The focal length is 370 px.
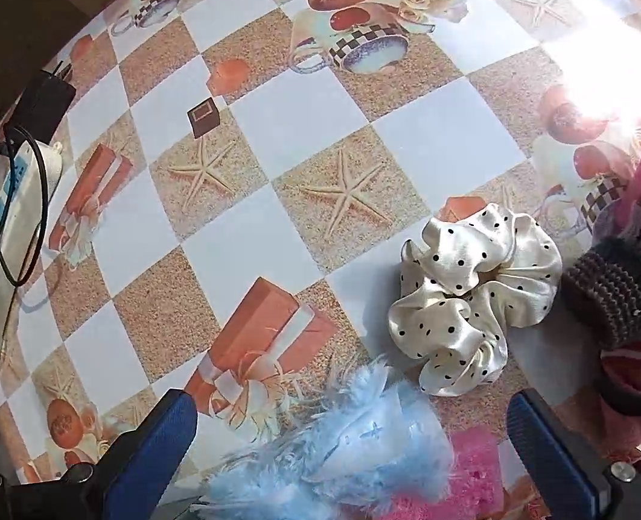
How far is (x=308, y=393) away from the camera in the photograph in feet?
0.61

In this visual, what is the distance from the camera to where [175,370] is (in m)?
0.20

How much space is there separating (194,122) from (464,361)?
0.687 feet

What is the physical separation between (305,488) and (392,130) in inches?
7.34

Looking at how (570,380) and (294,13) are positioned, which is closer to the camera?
(570,380)

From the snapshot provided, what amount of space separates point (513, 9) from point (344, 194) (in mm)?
183

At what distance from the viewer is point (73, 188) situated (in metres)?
0.24

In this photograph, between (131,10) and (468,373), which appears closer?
(468,373)

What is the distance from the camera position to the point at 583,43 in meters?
0.17

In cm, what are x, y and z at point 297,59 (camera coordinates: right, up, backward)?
(-1.6, 12.7, -21.1)

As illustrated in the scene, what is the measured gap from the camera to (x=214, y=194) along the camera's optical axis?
8.29 inches

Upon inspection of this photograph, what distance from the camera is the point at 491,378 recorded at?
6.03 inches

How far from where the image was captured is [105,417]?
21.3 centimetres

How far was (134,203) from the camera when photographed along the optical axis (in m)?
0.22

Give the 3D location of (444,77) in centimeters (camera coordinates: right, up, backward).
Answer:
(7.0, 10.9, -19.1)

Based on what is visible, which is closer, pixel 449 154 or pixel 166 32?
pixel 449 154

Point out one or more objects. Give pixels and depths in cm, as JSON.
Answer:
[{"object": "cream polka-dot scrunchie", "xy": [472, 298], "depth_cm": 15.5}, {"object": "flat pink sponge", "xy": [445, 485], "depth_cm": 12.4}]

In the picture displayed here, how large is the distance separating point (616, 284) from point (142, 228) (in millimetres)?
262
